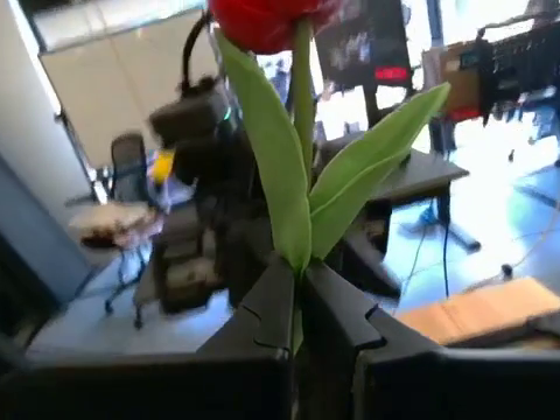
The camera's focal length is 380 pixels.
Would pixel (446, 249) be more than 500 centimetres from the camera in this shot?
No
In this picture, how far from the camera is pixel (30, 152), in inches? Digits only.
110.6
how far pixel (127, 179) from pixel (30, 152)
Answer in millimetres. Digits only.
896
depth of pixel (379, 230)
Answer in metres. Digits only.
0.288
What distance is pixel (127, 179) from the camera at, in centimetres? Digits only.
260.2
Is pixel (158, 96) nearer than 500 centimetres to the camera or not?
Yes
